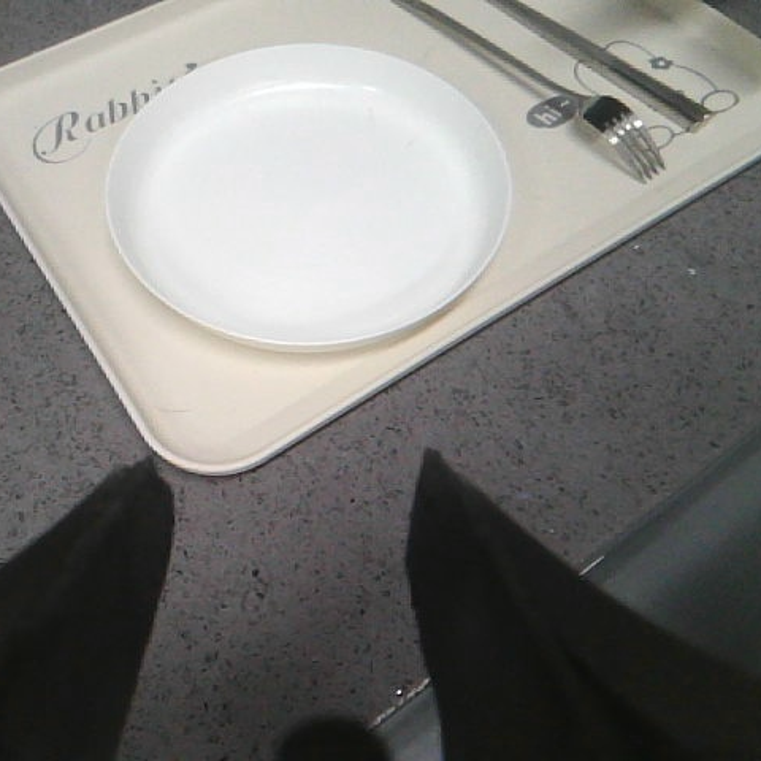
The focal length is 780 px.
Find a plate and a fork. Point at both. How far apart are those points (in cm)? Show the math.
Plate: pixel (309, 197), depth ≈ 36.9 cm
Fork: pixel (606, 114), depth ≈ 38.0 cm
Difference in the image plane ≈ 15.0 cm
Depth difference = 38.0 - 36.9 = 1.1 cm
Distance = √(difference in the image plane² + depth difference²) = √(15.0² + 1.1²) = 15.0 cm
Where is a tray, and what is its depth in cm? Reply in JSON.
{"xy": [214, 403], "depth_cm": 31.4}
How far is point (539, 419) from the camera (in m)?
0.30
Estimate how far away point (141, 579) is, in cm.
11.2
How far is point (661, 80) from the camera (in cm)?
40.2
